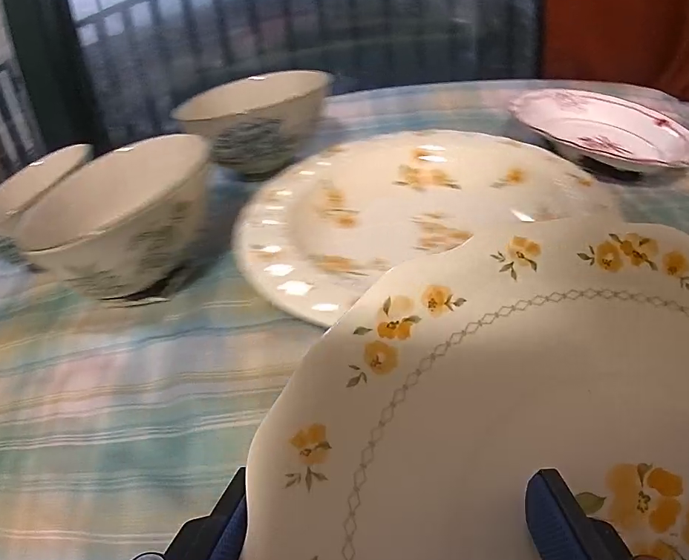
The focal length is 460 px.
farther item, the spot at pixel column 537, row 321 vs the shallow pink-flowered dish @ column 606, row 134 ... shallow pink-flowered dish @ column 606, row 134
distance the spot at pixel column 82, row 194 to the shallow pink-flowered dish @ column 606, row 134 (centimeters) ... 42.9
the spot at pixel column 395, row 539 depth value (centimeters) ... 10.1
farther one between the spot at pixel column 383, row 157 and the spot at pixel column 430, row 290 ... spot at pixel column 383, row 157
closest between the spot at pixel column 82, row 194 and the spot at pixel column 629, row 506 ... spot at pixel column 629, row 506
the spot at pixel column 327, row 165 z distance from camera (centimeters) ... 29.0
